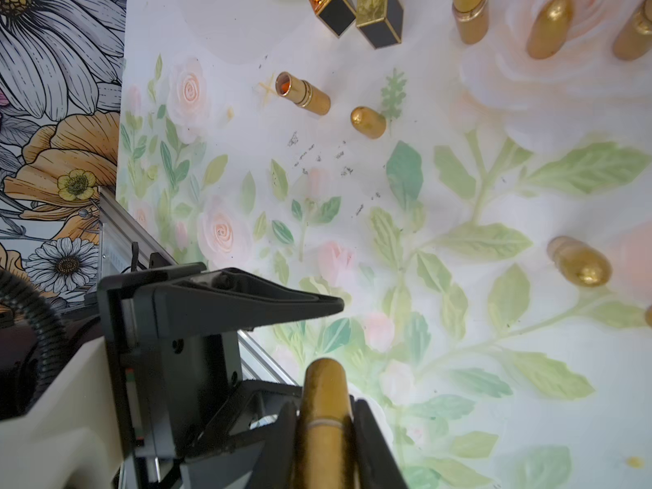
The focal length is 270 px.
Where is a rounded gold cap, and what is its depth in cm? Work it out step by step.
Location: (556, 16)
Edges: (535, 22), (567, 33)
Size in the image = sqrt((567 - 535)^2 + (33 - 22)^2) = 34 px
Actual size: about 1.8 cm
Depth = focal length * actual size / size in the image = 270 * 1.8 / 34 = 14.3 cm
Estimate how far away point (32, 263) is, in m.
0.523
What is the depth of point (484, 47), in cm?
19.3
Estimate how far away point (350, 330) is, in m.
0.291
